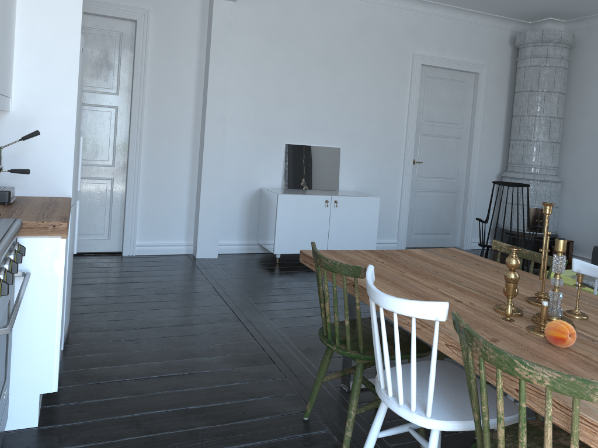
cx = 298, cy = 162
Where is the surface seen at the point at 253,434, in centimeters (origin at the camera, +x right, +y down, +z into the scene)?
(-20, 119, 224)

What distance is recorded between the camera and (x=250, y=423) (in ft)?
7.64

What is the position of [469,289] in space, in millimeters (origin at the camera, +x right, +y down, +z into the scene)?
(736, 544, 2214)

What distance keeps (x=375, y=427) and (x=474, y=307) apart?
59cm

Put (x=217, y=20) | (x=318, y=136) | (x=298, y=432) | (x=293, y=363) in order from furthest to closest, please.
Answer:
(x=318, y=136), (x=217, y=20), (x=293, y=363), (x=298, y=432)

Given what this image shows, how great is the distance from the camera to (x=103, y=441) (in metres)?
2.12

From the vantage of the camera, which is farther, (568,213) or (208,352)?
(568,213)

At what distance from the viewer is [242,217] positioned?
565 cm

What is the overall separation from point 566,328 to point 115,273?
3.84 metres

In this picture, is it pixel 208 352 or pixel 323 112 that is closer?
pixel 208 352

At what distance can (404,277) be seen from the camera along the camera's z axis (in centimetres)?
231

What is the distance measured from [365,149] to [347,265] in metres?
4.23

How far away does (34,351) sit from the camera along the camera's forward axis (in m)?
2.15

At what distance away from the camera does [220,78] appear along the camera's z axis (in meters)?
5.25

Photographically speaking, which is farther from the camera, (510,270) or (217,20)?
(217,20)

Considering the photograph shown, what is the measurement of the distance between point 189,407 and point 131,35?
3.81 metres

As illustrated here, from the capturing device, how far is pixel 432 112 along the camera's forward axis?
6603 mm

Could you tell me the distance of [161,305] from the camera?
3.80 meters

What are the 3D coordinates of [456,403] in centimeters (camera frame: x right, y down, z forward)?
(54, 82, 175)

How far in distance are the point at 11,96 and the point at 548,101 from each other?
5.99 m

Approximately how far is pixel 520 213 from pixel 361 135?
2.32m

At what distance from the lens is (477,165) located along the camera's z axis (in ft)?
22.5

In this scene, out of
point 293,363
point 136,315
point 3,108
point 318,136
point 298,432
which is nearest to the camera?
point 298,432
